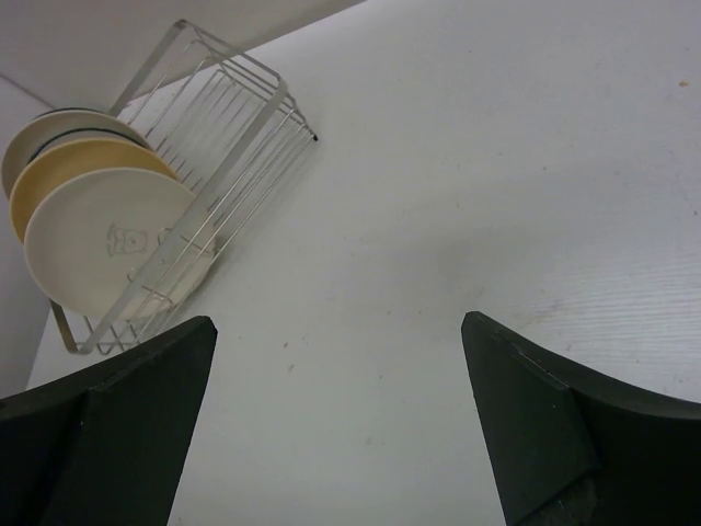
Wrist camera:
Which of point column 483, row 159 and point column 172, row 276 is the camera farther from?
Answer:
point column 172, row 276
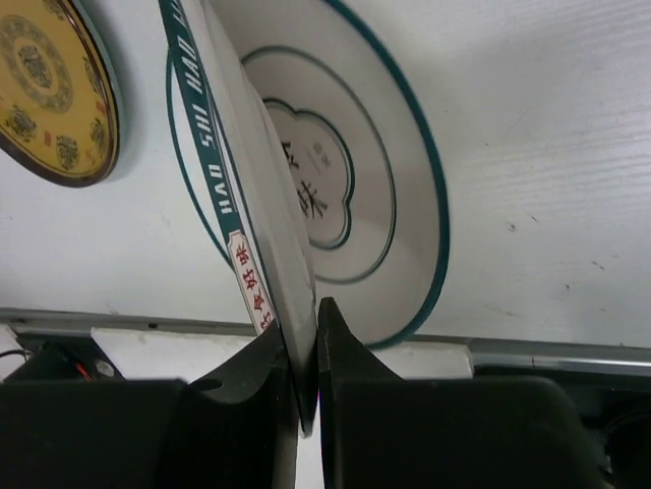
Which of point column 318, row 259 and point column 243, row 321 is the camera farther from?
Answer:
point column 243, row 321
